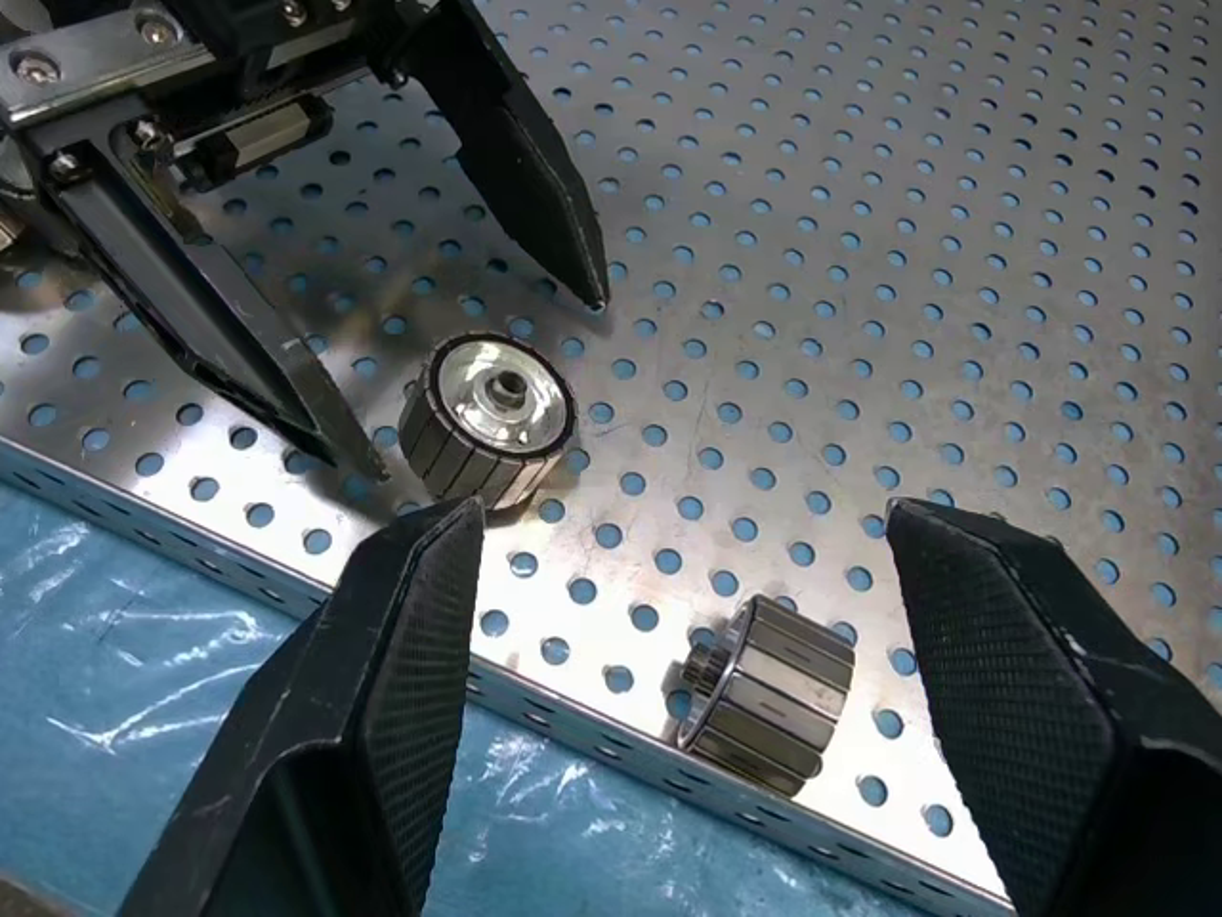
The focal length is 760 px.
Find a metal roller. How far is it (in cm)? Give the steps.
Location: (770, 686)
Opposite edges: (729, 768), (797, 614)
Apparent size = sqrt((797 - 729)^2 + (768 - 614)^2) = 168 px
True size ≈ 3.2 cm
Distance = focal length * true size / apparent size = 760 * 3.2 / 168 = 14.5 cm
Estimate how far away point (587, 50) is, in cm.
25.8
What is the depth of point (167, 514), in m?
0.138
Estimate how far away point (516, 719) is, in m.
0.161
